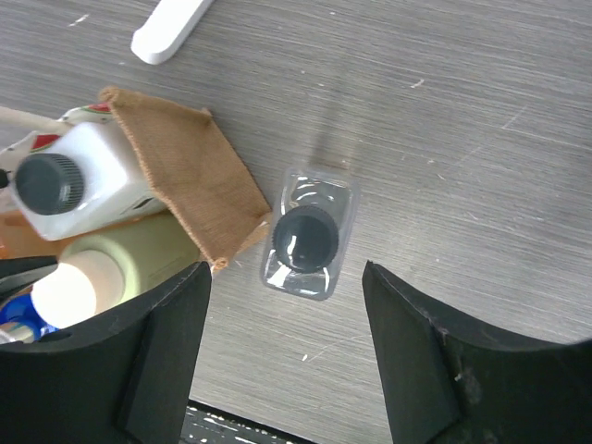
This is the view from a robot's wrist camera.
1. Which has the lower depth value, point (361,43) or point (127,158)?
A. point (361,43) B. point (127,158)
B
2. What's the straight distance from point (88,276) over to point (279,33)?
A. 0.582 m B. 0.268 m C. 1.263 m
B
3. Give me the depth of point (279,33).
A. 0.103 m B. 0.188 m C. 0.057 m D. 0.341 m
D
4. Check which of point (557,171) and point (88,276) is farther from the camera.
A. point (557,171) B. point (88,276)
A
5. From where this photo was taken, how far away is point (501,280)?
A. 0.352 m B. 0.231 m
A
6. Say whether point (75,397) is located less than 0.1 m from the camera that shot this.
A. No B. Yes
B
